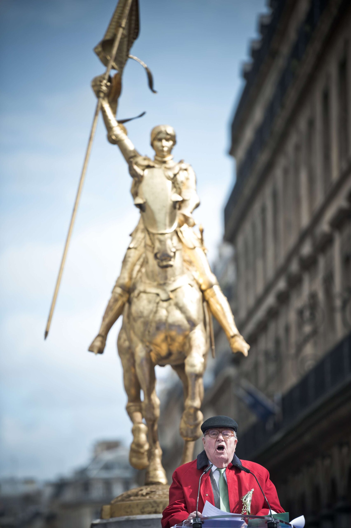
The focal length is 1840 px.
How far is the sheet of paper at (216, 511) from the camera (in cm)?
960.0
